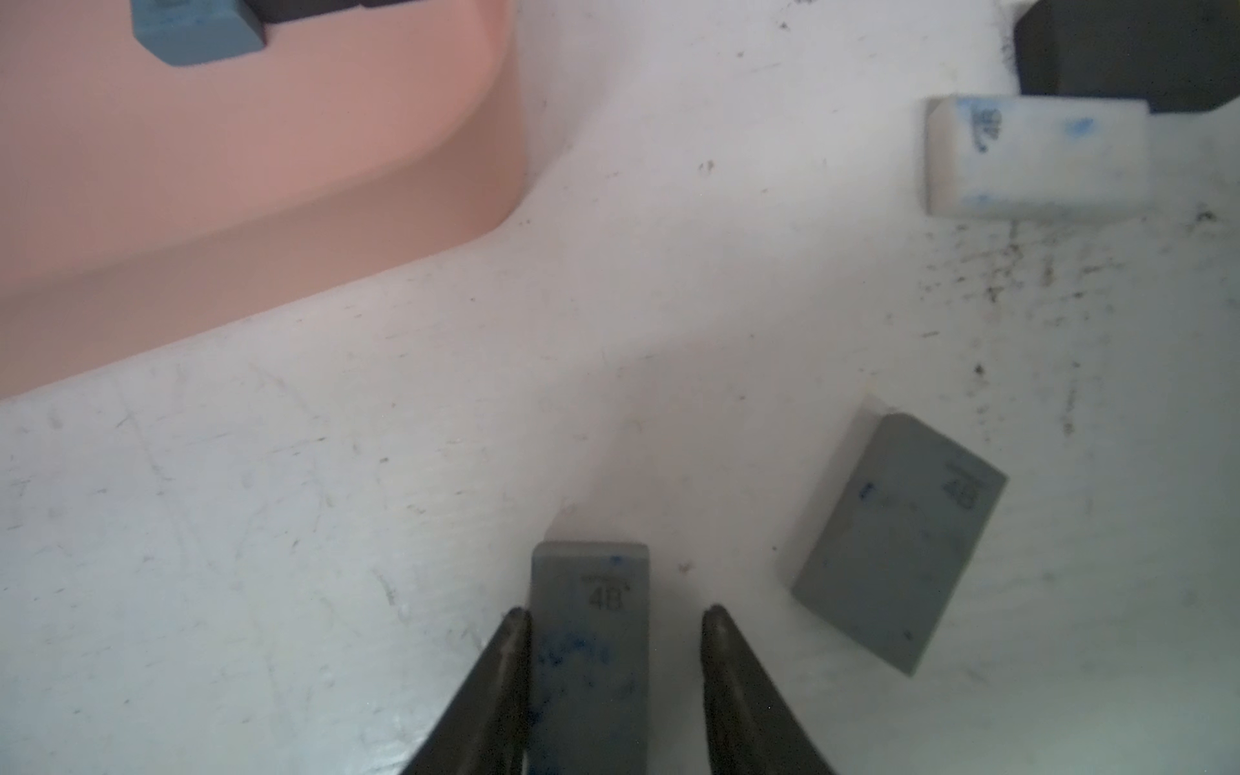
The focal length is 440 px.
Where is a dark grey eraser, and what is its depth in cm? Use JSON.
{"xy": [888, 558], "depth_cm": 9.1}
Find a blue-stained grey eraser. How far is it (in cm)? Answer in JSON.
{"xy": [187, 30], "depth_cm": 10.3}
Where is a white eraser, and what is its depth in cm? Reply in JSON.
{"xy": [1022, 157], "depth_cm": 9.9}
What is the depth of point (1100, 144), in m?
0.099
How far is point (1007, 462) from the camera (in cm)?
10.1
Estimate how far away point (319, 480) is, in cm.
10.2
